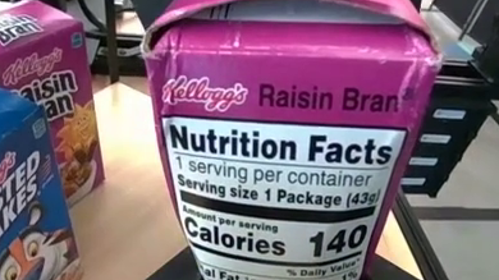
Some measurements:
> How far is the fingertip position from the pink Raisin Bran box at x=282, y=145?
2.0 in.
